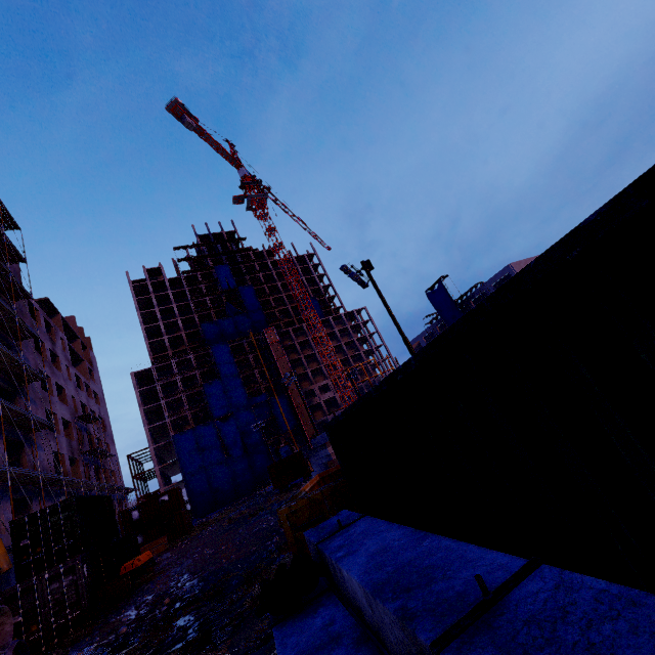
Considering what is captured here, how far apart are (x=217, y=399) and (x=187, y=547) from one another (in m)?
46.6

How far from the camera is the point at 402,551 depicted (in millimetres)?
2180

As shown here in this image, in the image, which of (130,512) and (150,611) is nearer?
(150,611)

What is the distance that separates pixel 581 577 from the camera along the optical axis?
122cm

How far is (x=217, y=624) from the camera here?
7.20 meters

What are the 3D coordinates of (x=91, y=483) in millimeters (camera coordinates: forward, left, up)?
(31047, 22363, -14796)

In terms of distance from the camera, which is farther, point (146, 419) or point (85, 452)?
point (146, 419)

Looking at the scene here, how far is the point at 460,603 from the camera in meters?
1.40

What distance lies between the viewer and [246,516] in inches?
1015

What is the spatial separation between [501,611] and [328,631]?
5.87 ft

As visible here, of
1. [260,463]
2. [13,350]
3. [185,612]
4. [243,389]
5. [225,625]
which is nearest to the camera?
[225,625]

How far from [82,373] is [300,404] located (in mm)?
40248

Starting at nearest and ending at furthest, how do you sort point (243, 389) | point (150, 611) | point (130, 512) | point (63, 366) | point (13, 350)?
point (150, 611) → point (13, 350) → point (130, 512) → point (63, 366) → point (243, 389)

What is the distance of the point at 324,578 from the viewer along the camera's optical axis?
11.2 ft

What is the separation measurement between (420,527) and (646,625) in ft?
7.40

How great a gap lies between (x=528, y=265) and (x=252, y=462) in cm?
7183

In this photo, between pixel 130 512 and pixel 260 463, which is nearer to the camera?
pixel 130 512

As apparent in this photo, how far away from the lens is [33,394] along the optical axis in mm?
28125

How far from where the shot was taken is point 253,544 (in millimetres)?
13383

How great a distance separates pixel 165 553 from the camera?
27156 mm

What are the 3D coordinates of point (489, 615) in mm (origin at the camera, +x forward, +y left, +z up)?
(1255, -622, -1104)

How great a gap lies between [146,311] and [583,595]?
8979 cm

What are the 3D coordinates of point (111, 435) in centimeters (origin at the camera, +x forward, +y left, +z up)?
(5184, 3427, -1709)
